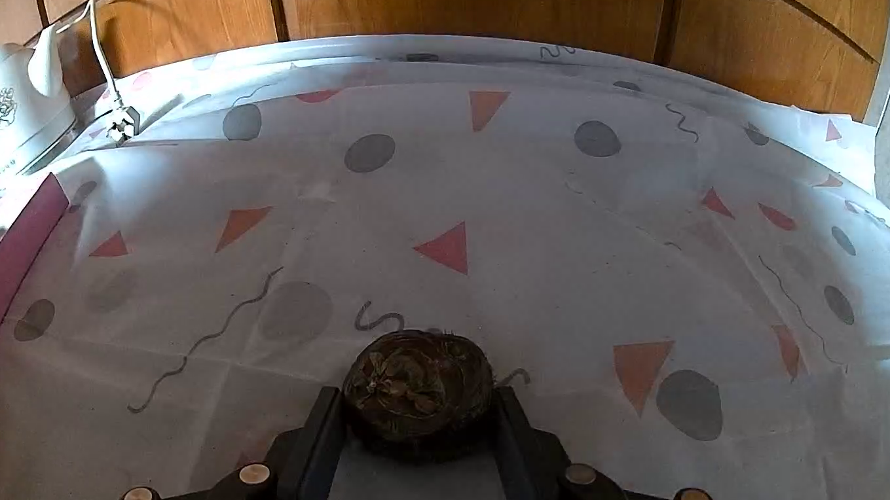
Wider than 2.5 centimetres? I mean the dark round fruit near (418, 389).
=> yes
